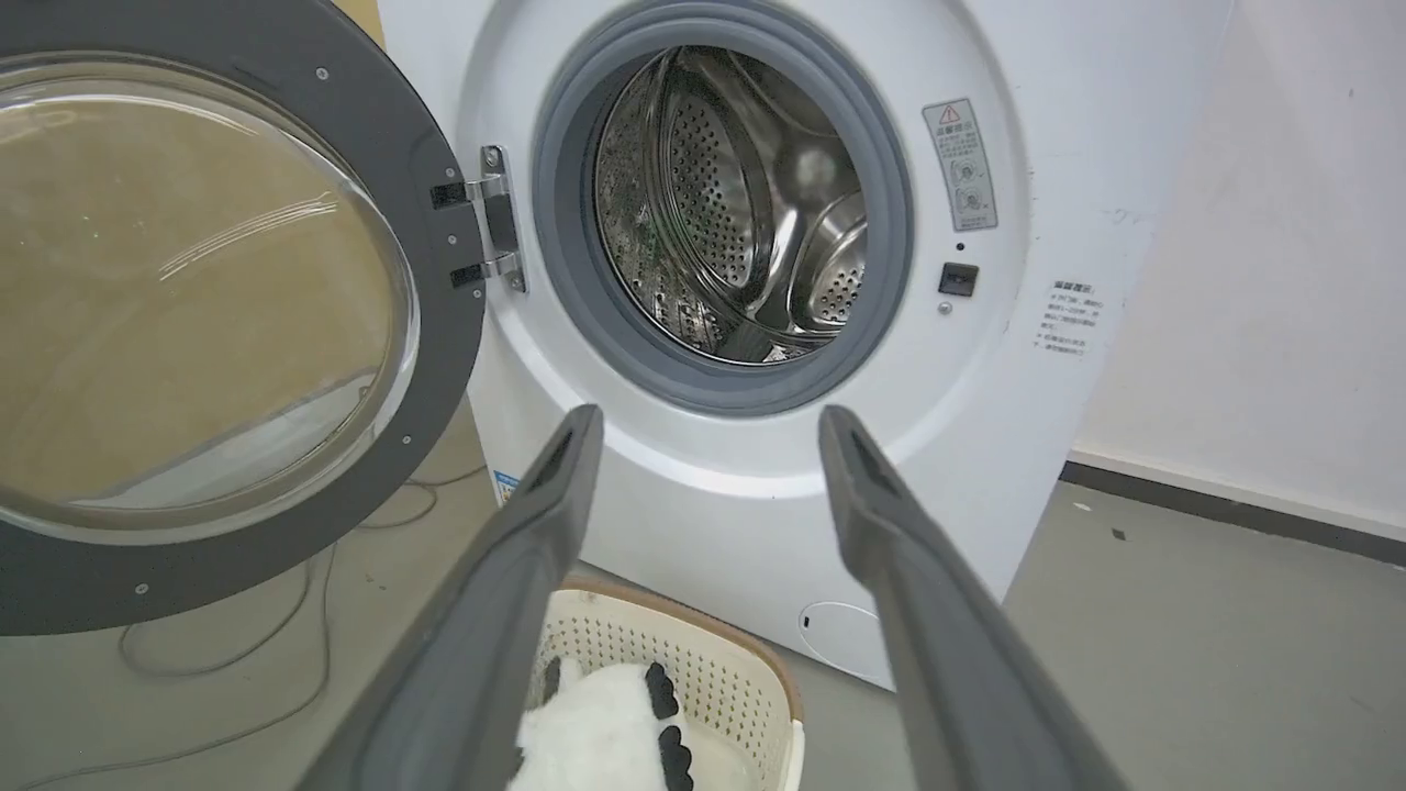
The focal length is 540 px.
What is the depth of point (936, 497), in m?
0.44
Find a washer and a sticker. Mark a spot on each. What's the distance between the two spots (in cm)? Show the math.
Washer: at (710, 215), depth ≈ 85.0 cm
Sticker: at (949, 117), depth ≈ 32.8 cm
Difference in the image plane ≈ 17.5 cm
Depth difference = 85.0 − 32.8 = 52.2 cm
Distance = √(difference in the image plane² + depth difference²) = √(17.5² + 52.2²) = 55.1 cm
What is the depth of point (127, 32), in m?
0.28
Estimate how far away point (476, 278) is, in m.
0.52
